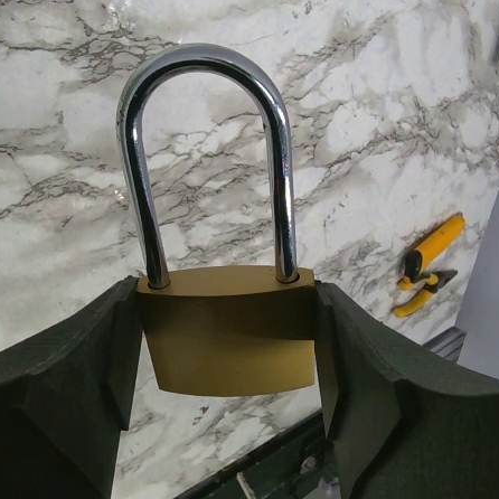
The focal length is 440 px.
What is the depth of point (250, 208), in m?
0.330
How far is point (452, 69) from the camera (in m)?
0.444
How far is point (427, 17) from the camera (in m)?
0.387
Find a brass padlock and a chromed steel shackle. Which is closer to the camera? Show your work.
Brass padlock: at (228, 330), depth ≈ 14.1 cm
Chromed steel shackle: at (191, 57), depth ≈ 11.2 cm
Comparison: 11.2 < 14.1
Closer to the camera: chromed steel shackle
